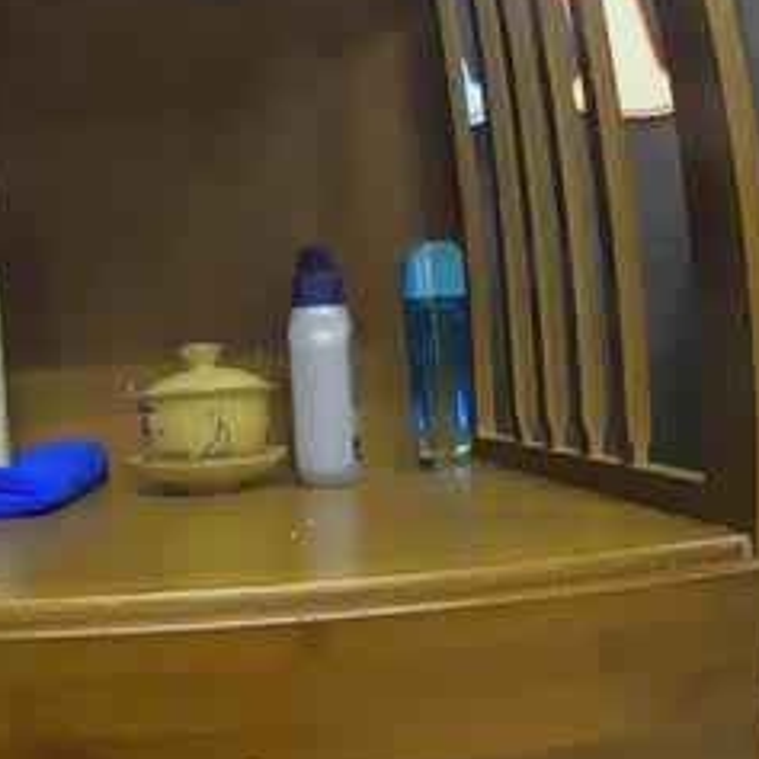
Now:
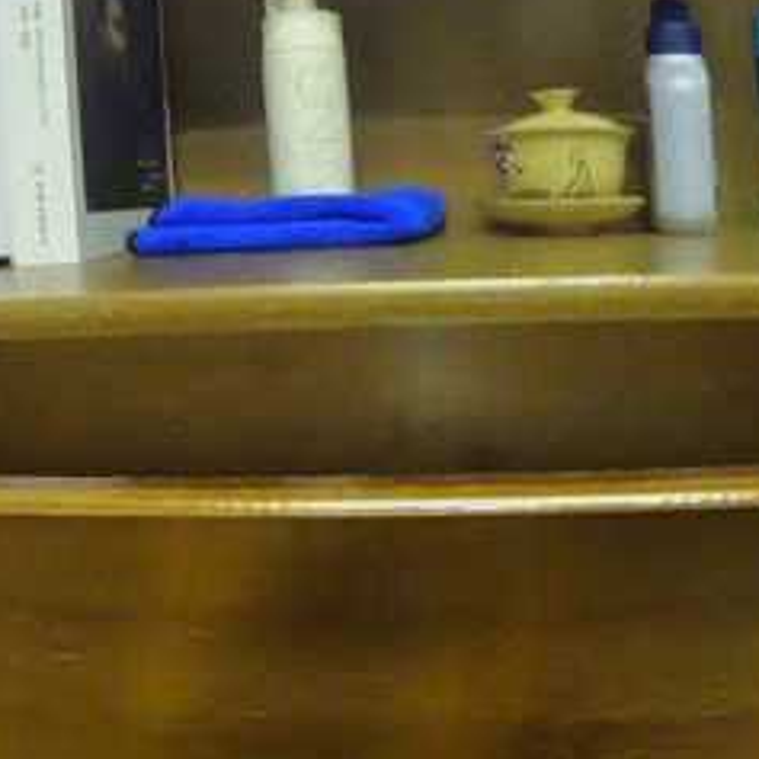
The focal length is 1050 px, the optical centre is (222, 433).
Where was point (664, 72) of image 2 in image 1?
[306, 325]
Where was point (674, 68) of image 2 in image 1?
[316, 321]
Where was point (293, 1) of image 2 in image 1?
out of view
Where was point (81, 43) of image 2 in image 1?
out of view
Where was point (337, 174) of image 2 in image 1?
out of view
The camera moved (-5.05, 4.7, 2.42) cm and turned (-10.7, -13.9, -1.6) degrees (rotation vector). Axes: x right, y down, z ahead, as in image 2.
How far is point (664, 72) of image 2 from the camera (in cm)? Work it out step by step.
Same point in image 1: (306, 325)
Lens distortion: too large to triangulate
Depth by eye ≈ 46.3 cm
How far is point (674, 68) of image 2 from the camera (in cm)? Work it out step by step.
Same point in image 1: (316, 321)
Lens distortion: too large to triangulate
Depth by eye ≈ 46.0 cm
